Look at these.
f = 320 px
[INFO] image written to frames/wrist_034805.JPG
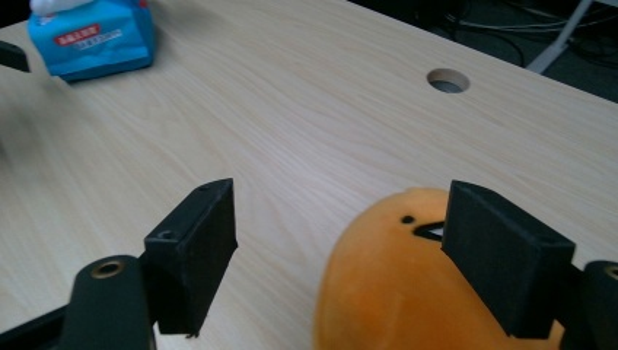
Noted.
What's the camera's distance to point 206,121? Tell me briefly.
33.5cm, roughly.
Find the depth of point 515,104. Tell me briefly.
Its depth is about 34.3cm.
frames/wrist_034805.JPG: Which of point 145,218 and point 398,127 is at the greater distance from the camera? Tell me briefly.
I'd go with point 398,127.
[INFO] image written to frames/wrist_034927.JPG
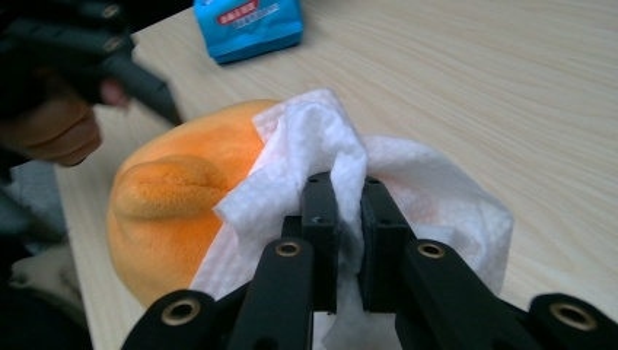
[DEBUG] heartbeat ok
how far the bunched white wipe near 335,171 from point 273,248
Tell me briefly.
Around 3.4cm, point to point.
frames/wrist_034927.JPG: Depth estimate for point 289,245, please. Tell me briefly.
6.9cm or so.
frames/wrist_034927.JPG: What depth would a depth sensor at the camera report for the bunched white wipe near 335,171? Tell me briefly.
Close to 9.4cm.
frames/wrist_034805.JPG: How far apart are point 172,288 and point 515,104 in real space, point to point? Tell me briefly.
About 38.8cm apart.
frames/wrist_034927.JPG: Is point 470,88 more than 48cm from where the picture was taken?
no
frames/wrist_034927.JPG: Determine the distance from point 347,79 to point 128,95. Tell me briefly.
I get 21.9cm.
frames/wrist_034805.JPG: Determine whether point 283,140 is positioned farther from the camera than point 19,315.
yes
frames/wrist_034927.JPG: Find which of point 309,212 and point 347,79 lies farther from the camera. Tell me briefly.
Point 347,79 lies farther out.
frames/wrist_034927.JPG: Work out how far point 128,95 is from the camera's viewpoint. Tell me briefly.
Point 128,95 sits about 14.0cm away.
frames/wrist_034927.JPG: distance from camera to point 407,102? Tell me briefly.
I'd estimate 27.8cm.
